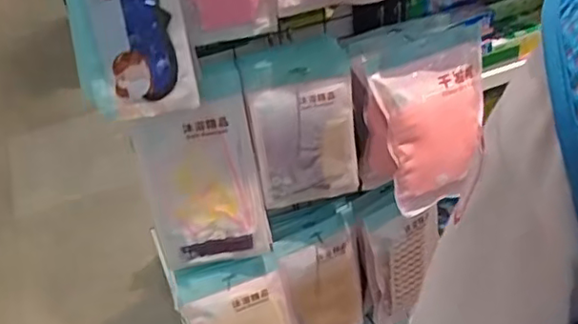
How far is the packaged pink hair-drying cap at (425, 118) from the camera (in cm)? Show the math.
Endpoints: (426, 56), (425, 210)
Real span ≈ 20.5 cm
Span in pixels = √((426 − 425)² + (210 − 56)²) = 154 px
Focal length ≈ 620 px
Distance from the camera = focal length × real span ÷ span in pixels = 620 × 20.5 ÷ 154 = 82.5 cm
